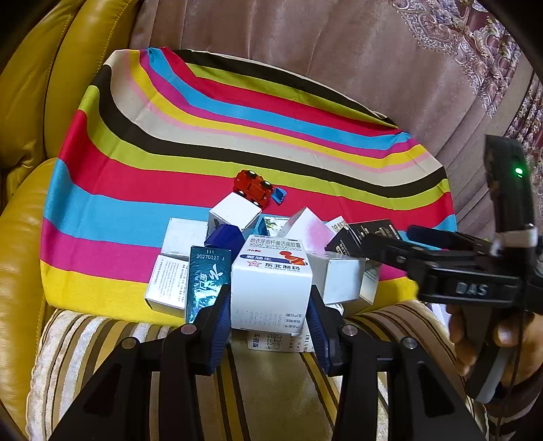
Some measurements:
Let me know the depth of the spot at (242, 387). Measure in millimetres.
101mm
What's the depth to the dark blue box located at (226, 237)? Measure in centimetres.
18cm
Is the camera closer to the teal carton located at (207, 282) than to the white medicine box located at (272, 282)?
no
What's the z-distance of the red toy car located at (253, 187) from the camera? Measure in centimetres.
26cm
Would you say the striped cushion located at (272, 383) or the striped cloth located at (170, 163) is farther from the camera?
the striped cloth
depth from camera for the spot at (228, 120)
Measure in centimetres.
43cm
